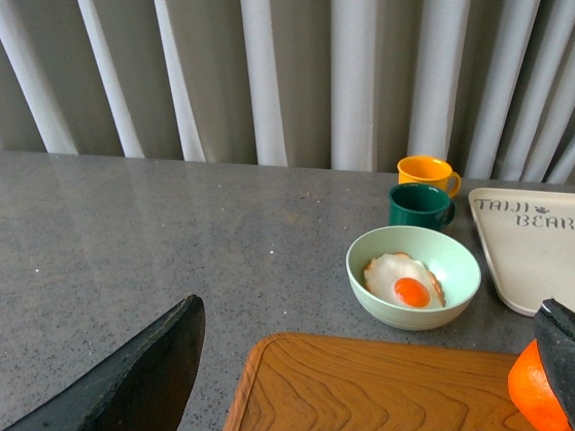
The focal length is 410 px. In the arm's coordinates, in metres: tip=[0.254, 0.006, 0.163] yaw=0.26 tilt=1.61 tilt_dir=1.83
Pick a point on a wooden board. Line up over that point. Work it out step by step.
Wooden board: at (322, 398)
Where the gripper would land: below the image
Error right in the image ~ -0.008 m
Error up in the image ~ 0.144 m
Image right, in the arm's axes = (cos(yaw), sin(yaw)) = (cos(0.26), sin(0.26)) = (0.966, 0.257)
Image up, in the arm's axes = (-sin(yaw), cos(yaw)) = (-0.257, 0.966)
Move = error right * image right + error up * image up = -0.008 * (0.966, 0.257) + 0.144 * (-0.257, 0.966) = (-0.045, 0.137) m
Goal = tip + move = (0.254, 0.006) + (-0.045, 0.137) = (0.209, 0.143) m
Distance to move = sqrt((-0.045)**2 + 0.137**2) = 0.144 m
Lined up to begin with (within 0.02 m)? 0.144 >= 0.02, so no
